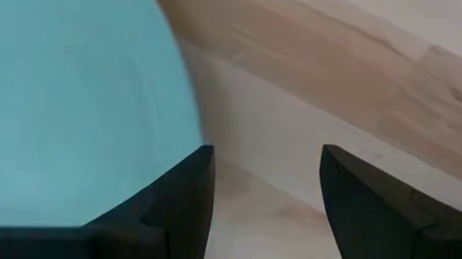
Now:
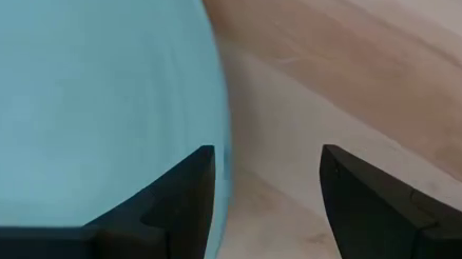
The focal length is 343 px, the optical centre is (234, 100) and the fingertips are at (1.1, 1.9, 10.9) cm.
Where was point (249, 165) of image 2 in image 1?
[222, 154]
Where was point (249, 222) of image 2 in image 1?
[226, 204]
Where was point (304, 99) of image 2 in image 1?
[263, 91]
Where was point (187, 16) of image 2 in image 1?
[147, 22]
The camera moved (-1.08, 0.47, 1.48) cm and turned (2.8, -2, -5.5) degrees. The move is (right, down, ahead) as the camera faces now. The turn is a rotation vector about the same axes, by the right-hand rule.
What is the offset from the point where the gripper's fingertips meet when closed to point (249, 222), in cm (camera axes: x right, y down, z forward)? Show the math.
Same point in image 1: (226, 204)
Lens distortion: small
With the camera's turn undone = (226, 204) rotated by (-2.8, 2, 5.5) degrees = (227, 222)
Disparity in x = 227 - 249 = -22 px
Pixels from centre = 227 - 234 = -7 px
Depth = (focal length × move right - pixels from centre × move ahead) / disparity = (343 × (-1.08) - (-7) × 1.48) / (-22) = (-370.44 - (-10.36)) / (-22) = -360.08 / (-22) = 16.4 cm
Right of the camera = (x - centre x) × depth / focal length = (249 - 234) × 16.4 / 343 = 0.7 cm
Down from the camera = (y - centre y) × depth / focal length = (222 - 100) × 16.4 / 343 = 5.8 cm
Offset = (right, down, depth) - fingertips = (0.7, 5.8, 16.4) - (1.1, 1.9, 10.9) = (-0.4, 3.9, 5.5) cm
Would the fingertips close on that exact spot? no
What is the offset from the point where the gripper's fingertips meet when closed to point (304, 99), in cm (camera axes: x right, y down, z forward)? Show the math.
Same point in image 1: (263, 91)
Lens distortion: small
With the camera's turn undone = (263, 91) rotated by (-2.8, 2, 5.5) degrees = (275, 111)
Disparity in x = 275 - 304 = -29 px
Pixels from centre = 275 - 234 = 41 px
Depth = (focal length × move right - pixels from centre × move ahead) / disparity = (343 × (-1.08) - 41 × 1.48) / (-29) = (-370.44 - 60.68) / (-29) = -431.12 / (-29) = 14.9 cm
Right of the camera = (x - centre x) × depth / focal length = (304 - 234) × 14.9 / 343 = 3.0 cm
Down from the camera = (y - centre y) × depth / focal length = (99 - 100) × 14.9 / 343 = 0.0 cm
Offset = (right, down, depth) - fingertips = (3.0, 0.0, 14.9) - (1.1, 1.9, 10.9) = (1.9, -1.9, 4.0) cm
Would the fingertips close on that exact spot? no
